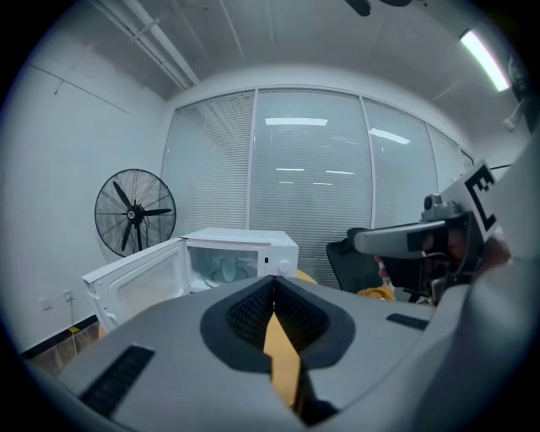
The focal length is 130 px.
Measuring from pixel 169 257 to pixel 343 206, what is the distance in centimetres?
116.0

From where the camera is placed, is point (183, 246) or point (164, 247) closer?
point (164, 247)

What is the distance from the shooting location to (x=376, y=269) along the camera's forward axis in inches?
29.71

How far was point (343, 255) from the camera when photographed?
80.2 cm

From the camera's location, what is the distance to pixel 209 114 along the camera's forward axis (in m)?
1.084

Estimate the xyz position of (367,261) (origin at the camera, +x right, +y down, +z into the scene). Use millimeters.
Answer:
(699, 340, 773)

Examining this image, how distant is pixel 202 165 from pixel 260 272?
1148 millimetres

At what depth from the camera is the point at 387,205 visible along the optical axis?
0.928 meters

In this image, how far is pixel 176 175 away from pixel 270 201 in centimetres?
104.1

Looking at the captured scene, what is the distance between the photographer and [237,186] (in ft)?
3.552

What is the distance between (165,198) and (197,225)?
0.390 metres

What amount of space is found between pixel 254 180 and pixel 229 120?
2.351 feet

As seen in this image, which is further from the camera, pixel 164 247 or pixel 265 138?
pixel 265 138

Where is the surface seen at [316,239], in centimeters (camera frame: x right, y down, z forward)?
(37.8, 19.8, 102.4)

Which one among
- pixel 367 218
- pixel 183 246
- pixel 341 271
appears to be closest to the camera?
pixel 183 246

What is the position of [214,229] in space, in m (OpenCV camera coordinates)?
(-0.310, 0.074, 0.657)

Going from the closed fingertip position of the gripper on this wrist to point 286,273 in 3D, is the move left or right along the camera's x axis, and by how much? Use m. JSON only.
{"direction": "right", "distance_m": 0.044}

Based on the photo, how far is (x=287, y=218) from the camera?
3.431 feet

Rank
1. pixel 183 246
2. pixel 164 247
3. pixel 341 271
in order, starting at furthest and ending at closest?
pixel 341 271
pixel 183 246
pixel 164 247

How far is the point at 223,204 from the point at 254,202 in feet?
0.952

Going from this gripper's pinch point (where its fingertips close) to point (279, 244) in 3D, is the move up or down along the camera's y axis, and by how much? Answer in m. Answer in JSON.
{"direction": "down", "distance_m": 0.048}

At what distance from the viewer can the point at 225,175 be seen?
1089 mm

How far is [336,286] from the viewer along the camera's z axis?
101.6cm

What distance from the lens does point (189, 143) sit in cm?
111.2

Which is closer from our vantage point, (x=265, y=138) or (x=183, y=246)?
(x=183, y=246)

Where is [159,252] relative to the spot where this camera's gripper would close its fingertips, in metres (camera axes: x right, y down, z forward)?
(-0.318, 0.050, 0.170)

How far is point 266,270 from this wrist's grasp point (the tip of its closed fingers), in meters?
0.372
